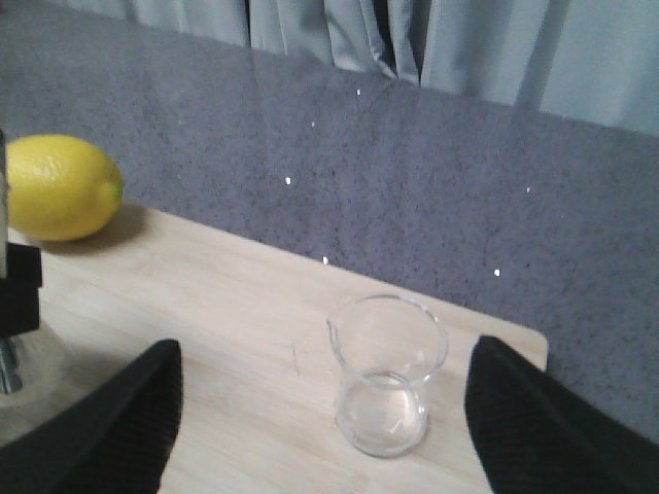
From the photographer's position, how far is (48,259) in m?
0.325

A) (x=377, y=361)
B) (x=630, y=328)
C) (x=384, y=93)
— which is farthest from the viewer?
(x=384, y=93)

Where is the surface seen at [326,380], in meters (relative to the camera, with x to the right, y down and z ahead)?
(-0.003, 0.074, 0.261)

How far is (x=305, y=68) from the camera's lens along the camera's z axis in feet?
1.994

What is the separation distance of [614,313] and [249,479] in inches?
9.62

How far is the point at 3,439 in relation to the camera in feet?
0.773

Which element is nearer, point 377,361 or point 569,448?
point 569,448

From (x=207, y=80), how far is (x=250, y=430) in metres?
0.449

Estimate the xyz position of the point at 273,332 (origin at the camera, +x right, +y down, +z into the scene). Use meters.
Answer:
(-0.034, 0.055, 0.285)

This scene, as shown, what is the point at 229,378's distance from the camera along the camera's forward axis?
0.262 m

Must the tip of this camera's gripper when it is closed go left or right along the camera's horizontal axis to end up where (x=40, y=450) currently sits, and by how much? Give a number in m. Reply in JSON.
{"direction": "left", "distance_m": 0.041}

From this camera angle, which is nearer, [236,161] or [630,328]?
[630,328]

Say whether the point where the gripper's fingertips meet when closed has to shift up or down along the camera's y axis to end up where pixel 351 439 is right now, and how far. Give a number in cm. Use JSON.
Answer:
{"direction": "down", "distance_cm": 6.2}

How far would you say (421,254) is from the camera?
363mm

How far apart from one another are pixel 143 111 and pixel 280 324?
1.113ft

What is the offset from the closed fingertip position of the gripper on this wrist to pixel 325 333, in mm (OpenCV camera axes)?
(-5, 23, 167)

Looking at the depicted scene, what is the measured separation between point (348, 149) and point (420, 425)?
29.0 cm

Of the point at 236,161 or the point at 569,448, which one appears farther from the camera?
the point at 236,161

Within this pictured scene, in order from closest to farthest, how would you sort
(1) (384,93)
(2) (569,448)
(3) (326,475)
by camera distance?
(2) (569,448) → (3) (326,475) → (1) (384,93)

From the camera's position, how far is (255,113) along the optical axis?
52.4 centimetres

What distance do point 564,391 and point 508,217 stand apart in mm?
326

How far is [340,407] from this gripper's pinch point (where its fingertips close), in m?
0.134

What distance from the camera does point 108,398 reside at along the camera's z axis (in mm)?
86

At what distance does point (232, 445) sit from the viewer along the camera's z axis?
234 millimetres

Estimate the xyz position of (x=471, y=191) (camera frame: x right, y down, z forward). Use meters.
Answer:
(0.115, -0.037, 0.424)

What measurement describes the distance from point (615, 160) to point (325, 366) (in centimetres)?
35.6

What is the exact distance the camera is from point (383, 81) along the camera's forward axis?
583mm
